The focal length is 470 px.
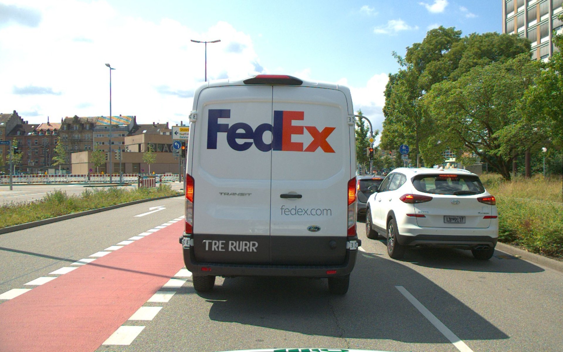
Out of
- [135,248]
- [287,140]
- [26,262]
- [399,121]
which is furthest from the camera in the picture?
[399,121]

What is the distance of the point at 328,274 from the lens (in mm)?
4981

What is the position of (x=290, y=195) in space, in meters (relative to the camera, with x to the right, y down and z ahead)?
(0.05, 0.23, 5.10)

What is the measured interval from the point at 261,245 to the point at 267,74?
1.77 meters

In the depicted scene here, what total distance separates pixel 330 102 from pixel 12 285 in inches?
188

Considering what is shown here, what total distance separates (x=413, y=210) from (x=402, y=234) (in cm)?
46

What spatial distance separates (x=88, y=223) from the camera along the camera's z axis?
1359 cm

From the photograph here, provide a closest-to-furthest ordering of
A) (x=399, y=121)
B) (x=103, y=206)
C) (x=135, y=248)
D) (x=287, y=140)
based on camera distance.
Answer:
(x=287, y=140) → (x=135, y=248) → (x=103, y=206) → (x=399, y=121)

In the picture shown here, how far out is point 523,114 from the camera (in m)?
17.9

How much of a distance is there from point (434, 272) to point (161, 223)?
28.6ft

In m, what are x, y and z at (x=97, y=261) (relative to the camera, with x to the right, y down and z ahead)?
(-3.21, 1.43, 8.04)

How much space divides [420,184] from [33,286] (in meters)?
6.17

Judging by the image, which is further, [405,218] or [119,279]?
[405,218]

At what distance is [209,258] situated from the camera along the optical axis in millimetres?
5187

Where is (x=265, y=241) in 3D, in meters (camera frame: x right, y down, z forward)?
(-0.22, 0.70, 5.10)

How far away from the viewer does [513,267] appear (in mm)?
7989

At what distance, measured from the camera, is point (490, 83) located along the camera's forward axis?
99.7 ft

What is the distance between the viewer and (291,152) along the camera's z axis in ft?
16.9

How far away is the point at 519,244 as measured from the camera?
1006 centimetres

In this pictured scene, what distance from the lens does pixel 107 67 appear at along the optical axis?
170 feet

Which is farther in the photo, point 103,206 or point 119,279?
point 103,206

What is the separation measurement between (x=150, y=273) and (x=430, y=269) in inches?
175
